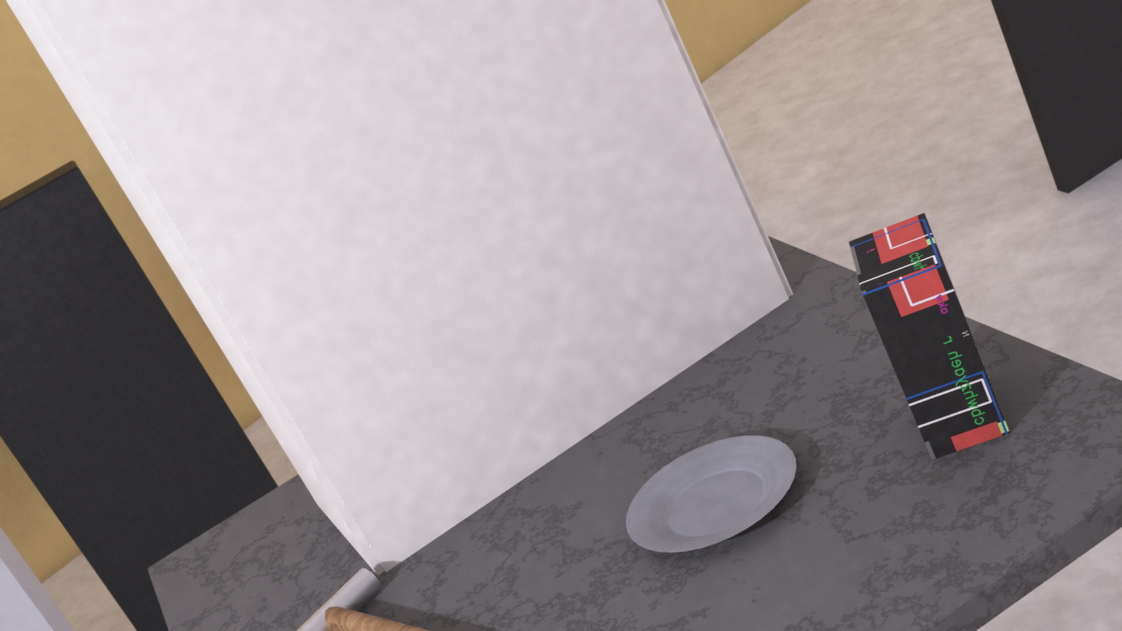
The box at (927,336) is at a depth of 1.3 metres.
The plate at (711,493) appears at a camera distance of 1.4 metres.
The spot at pixel (530,168) appears at a camera distance of 1.5 metres.
From where the picture was taken, the spot at pixel (667,223) is about 1.6 metres away.
Judging by eye, the spot at pixel (1009,283) is 3.0 metres from the camera.
The z-distance from the camera to the spot at pixel (589,332) is 1.6 metres.
